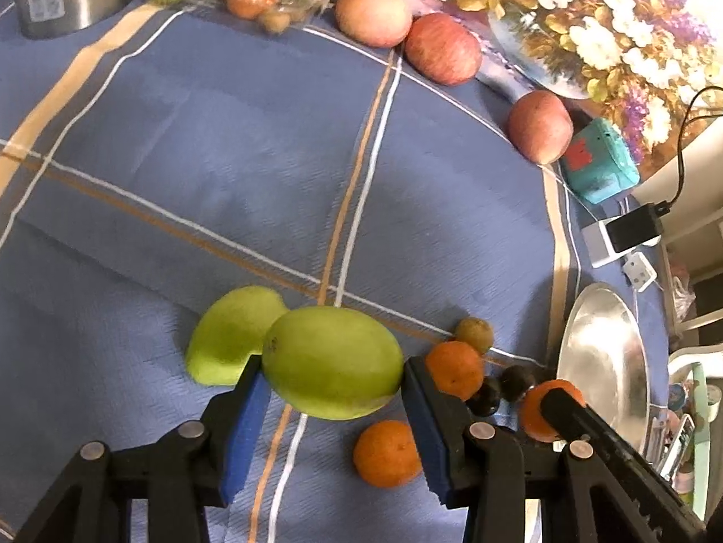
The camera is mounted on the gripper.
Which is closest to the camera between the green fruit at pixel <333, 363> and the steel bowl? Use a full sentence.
Depth-wise, of the green fruit at pixel <333, 363> and the steel bowl, the nearer is the green fruit.
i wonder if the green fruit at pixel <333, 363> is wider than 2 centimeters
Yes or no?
yes
